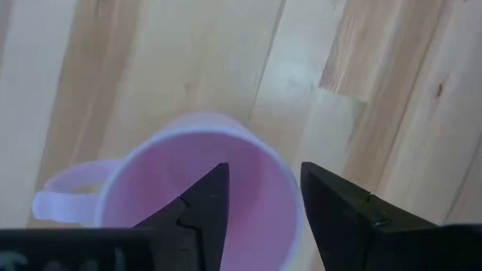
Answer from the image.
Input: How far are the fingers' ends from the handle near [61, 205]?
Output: 3.8 inches.
